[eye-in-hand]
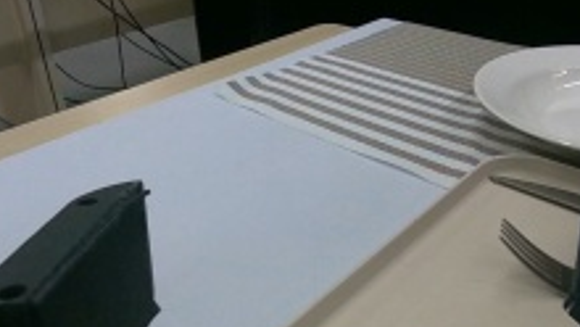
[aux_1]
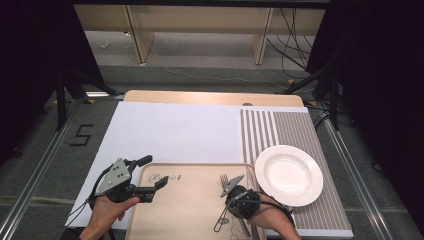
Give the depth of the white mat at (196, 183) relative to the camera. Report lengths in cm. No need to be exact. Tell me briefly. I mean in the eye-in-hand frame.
Roughly 39 centimeters.
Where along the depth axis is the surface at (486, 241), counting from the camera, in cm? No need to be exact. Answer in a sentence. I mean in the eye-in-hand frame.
It's 32 centimeters away.
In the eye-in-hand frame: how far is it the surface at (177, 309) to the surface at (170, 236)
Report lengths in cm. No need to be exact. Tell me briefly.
Around 6 centimeters, point to point.
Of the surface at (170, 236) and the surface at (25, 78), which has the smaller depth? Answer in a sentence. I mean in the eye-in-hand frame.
The surface at (170, 236) is closest.
